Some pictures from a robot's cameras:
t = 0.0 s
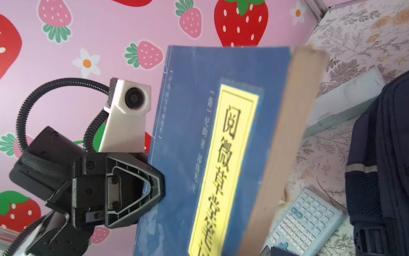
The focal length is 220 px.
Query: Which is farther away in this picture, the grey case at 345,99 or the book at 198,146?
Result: the grey case
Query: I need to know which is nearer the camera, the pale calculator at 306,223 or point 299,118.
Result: point 299,118
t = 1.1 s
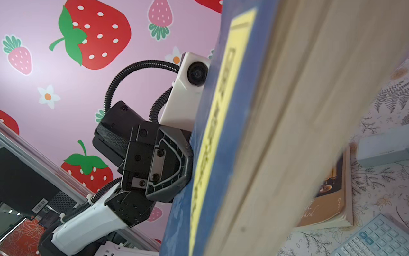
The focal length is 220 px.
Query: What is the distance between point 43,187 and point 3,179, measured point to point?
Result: roughly 120 mm
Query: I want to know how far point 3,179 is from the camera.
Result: roughly 719 mm
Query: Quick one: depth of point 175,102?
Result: roughly 206 mm
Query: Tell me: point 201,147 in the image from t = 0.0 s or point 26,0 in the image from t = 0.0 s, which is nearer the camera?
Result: point 201,147 in the image from t = 0.0 s
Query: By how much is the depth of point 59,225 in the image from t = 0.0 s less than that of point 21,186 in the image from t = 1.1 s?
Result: 503 mm
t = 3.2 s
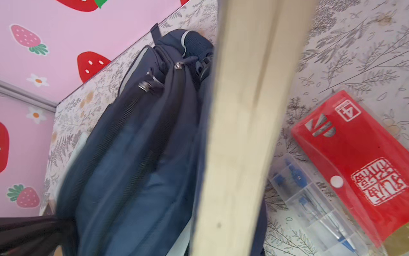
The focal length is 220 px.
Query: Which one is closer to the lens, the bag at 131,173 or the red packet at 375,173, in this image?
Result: the bag
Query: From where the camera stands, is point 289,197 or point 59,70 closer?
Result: point 289,197
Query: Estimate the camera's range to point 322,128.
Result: roughly 269 mm
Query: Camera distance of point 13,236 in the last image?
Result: roughly 152 mm
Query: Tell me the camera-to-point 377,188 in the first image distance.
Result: roughly 285 mm
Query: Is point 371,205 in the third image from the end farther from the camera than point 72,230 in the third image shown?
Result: yes
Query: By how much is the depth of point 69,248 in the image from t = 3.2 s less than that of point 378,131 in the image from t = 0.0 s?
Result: 110 mm
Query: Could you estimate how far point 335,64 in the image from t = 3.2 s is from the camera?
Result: roughly 295 mm
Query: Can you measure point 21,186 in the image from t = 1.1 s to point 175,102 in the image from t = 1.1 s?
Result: roughly 843 mm
